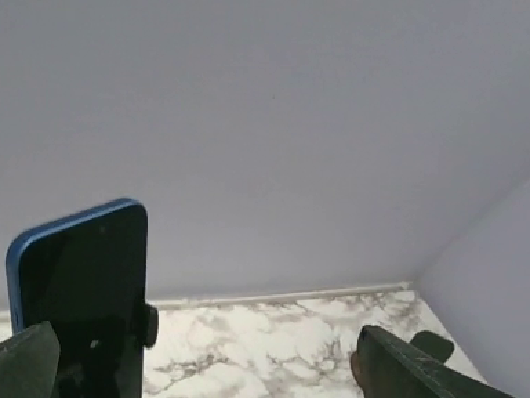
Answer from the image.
[request] The distance from the gripper fingertips to the phone at pixel [76, 268] is what (centimeters)? Don't use digits.
[reply] Ten centimetres
